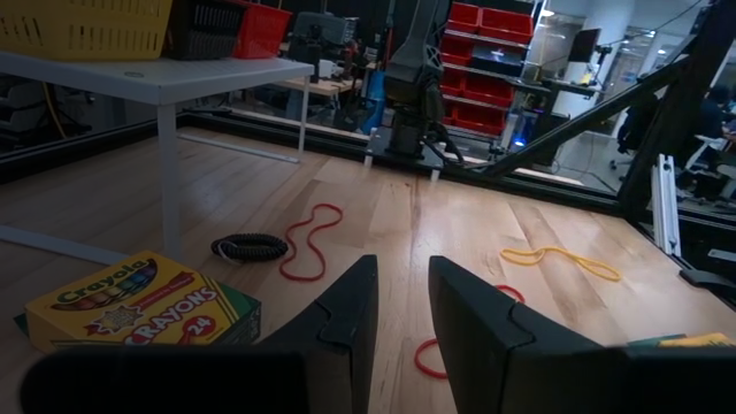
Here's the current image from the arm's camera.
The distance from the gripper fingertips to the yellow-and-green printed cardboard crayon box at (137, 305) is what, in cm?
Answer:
About 17.1 centimeters.
